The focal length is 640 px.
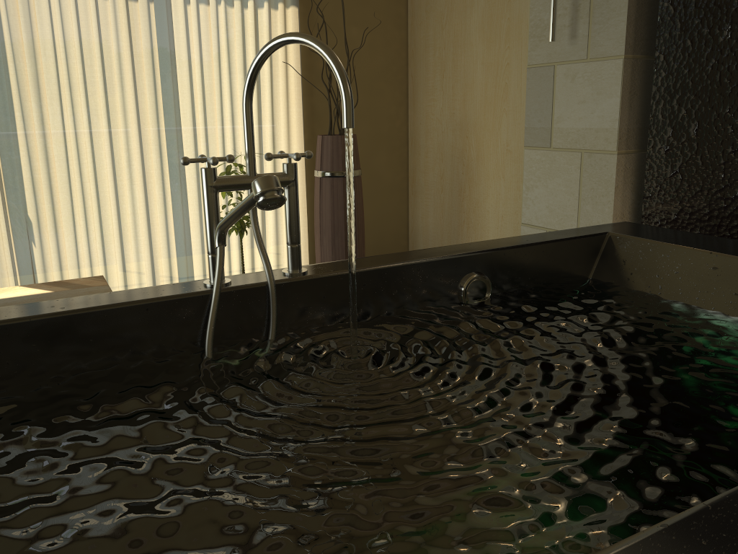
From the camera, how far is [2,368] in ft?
3.48

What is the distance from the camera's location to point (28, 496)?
759mm

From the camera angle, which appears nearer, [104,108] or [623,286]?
[623,286]

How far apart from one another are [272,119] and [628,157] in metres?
1.93

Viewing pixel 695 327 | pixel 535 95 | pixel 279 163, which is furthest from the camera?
pixel 279 163

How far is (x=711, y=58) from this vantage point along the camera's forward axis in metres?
1.85

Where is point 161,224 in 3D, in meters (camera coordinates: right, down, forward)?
(-1.07, -0.22, 3.28)

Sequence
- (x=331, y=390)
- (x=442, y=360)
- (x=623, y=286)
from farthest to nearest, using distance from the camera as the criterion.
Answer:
1. (x=623, y=286)
2. (x=442, y=360)
3. (x=331, y=390)

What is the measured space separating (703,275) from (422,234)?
98.5 inches

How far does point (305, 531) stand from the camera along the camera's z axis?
2.25 feet

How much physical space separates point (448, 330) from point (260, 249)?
0.41 m

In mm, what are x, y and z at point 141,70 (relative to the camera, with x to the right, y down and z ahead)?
(-1091, -944, 3067)

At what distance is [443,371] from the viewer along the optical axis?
109cm

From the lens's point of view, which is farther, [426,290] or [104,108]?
[104,108]

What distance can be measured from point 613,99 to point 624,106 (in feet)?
0.14

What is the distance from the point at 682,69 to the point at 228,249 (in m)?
2.35

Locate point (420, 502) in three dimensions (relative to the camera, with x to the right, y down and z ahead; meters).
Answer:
(0.06, 0.27, 0.73)

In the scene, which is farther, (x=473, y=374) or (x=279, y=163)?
(x=279, y=163)

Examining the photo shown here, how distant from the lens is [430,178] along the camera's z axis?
3.74 meters

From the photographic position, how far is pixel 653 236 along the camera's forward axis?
1622 millimetres

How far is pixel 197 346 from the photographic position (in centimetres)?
121

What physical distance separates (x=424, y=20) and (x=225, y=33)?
112 centimetres

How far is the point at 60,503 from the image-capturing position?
74 cm
